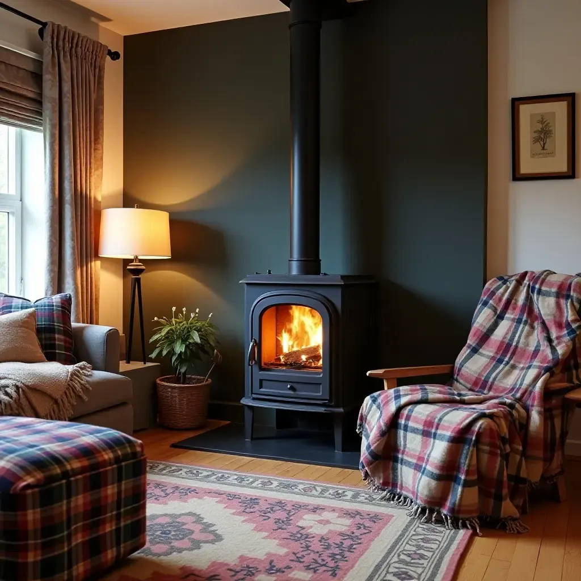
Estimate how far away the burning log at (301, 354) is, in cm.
381.8
